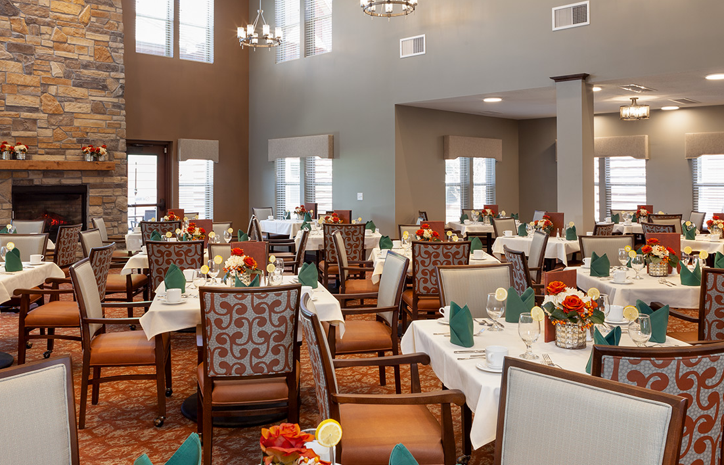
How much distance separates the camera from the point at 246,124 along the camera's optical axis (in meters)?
13.3

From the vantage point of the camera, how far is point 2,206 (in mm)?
9652

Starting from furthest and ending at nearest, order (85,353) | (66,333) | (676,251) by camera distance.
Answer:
1. (66,333)
2. (676,251)
3. (85,353)

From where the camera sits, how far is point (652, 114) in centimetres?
1212

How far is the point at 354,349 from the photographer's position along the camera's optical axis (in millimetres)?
3930

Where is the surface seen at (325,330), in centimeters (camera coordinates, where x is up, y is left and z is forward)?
(-62, 23, 398)

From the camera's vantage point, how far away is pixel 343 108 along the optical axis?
37.8ft

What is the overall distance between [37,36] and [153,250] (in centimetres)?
660

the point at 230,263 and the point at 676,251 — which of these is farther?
the point at 676,251

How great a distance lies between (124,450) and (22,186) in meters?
7.80

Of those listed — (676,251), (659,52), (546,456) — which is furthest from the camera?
(659,52)

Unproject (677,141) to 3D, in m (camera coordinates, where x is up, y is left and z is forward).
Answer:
(1.72, -5.94, 11.92)

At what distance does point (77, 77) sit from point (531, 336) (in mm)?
9946

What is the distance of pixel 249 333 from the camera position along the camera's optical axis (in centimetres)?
312

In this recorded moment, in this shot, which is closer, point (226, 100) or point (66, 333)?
point (66, 333)

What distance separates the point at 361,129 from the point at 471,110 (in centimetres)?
226

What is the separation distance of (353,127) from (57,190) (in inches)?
203

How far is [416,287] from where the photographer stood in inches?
216

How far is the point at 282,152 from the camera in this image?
12.4 m

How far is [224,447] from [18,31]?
8.81 meters

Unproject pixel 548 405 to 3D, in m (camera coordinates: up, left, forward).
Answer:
(-0.46, -0.49, 1.65)

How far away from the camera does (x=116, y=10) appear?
422 inches

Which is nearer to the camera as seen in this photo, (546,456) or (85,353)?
(546,456)
